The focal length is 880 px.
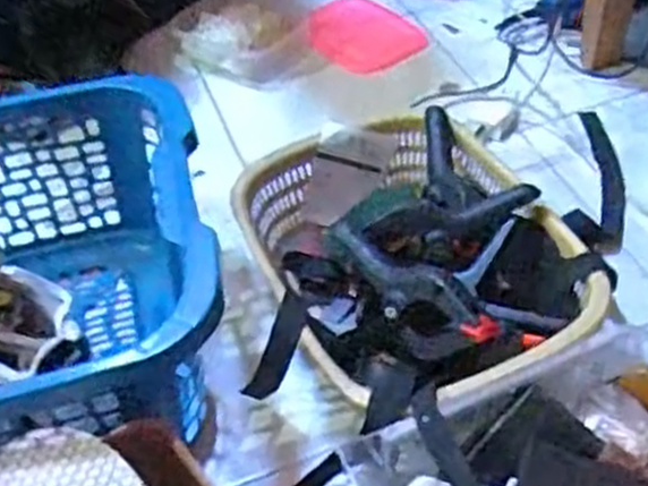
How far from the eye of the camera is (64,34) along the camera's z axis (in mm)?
1225

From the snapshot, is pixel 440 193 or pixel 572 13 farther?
pixel 572 13

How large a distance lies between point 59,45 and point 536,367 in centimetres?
86.4

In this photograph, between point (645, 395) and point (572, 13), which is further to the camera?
point (572, 13)

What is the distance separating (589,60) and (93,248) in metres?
0.597

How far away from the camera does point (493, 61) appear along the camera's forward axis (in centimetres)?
107.3

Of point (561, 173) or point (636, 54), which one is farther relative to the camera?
point (636, 54)

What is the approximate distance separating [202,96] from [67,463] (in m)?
0.632

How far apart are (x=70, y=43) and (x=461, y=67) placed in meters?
0.548

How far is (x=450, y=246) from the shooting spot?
743 mm

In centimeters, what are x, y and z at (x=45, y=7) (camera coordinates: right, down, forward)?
(-37.2, -31.6, 119.3)

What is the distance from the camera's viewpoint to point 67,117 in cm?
84.1

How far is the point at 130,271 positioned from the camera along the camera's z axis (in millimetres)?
885

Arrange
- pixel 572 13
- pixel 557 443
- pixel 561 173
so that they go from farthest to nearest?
pixel 572 13
pixel 561 173
pixel 557 443

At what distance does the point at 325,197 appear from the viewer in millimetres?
989

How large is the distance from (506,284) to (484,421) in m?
0.192

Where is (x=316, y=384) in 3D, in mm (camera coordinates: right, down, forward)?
(-6, 122, 757)

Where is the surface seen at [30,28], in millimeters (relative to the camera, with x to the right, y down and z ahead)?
(-390, -284, 1183)

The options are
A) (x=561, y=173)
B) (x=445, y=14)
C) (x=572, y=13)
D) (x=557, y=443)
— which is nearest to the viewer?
(x=557, y=443)

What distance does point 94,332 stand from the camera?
2.736ft

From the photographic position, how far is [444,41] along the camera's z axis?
1124 millimetres

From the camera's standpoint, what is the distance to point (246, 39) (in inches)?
43.78

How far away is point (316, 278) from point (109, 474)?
0.989 feet
